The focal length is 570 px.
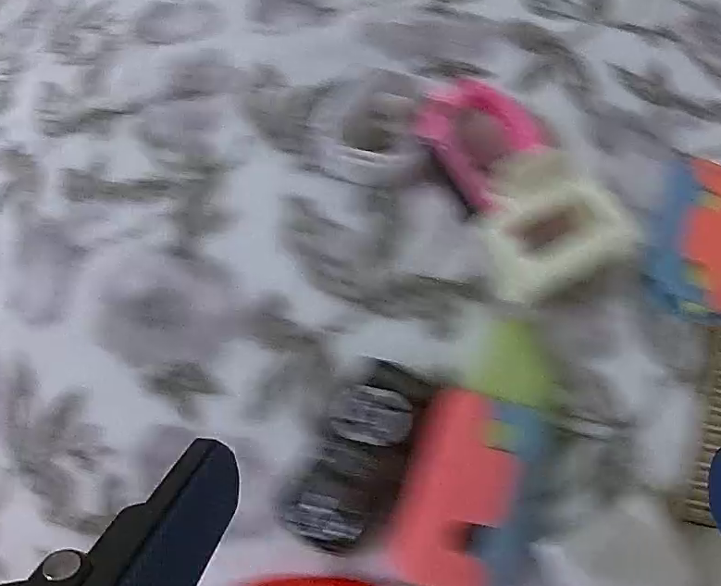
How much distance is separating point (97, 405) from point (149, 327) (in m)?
0.042

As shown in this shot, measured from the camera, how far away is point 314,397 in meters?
0.218

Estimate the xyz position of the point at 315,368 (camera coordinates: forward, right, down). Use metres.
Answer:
(0.222, -0.018, 0.030)

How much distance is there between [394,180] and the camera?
0.244m

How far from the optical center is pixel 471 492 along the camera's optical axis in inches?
7.05

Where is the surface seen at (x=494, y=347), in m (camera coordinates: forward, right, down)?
(0.203, 0.049, 0.020)

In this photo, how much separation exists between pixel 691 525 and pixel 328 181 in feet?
0.692

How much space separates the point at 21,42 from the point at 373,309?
353mm

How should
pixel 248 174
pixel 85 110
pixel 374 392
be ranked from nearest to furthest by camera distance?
1. pixel 374 392
2. pixel 248 174
3. pixel 85 110

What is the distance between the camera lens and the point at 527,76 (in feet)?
0.860

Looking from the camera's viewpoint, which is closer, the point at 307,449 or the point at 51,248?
the point at 307,449

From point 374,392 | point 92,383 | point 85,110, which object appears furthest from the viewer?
point 85,110

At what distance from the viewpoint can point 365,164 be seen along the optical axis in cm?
23.3

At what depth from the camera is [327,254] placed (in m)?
0.240

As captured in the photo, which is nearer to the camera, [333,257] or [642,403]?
[642,403]

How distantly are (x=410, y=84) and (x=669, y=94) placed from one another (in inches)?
5.27

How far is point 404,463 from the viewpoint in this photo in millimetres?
189

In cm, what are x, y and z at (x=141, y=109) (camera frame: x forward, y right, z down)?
(29.1, -12.6, -9.9)

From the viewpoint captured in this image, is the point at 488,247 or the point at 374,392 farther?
the point at 488,247

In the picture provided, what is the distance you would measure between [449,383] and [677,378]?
0.092 metres

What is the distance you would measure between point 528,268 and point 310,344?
0.091 metres

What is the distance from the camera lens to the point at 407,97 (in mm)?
258

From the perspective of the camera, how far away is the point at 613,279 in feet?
0.714
